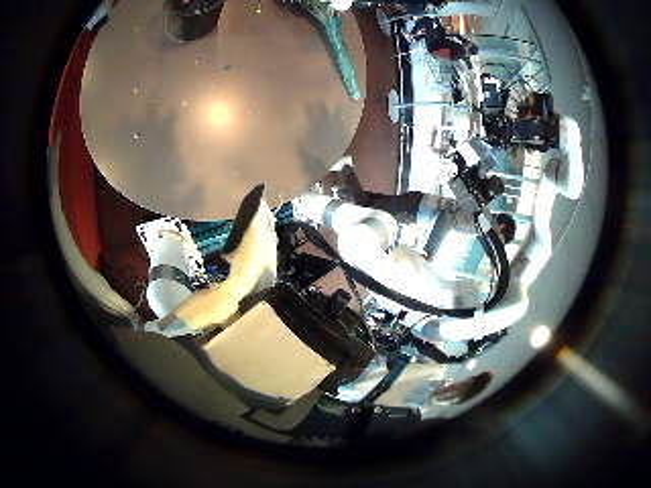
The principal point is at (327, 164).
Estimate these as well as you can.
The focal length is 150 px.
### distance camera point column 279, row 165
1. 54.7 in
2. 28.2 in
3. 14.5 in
3. 14.5 in

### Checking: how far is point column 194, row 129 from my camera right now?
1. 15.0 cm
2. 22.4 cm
2. 22.4 cm

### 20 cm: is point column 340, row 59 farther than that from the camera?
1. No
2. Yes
2. Yes

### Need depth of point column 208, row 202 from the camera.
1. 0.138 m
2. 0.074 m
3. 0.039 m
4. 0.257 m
4. 0.257 m

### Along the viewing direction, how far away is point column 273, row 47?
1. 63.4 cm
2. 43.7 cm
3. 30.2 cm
3. 30.2 cm

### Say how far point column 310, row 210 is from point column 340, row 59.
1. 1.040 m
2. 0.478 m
2. 0.478 m

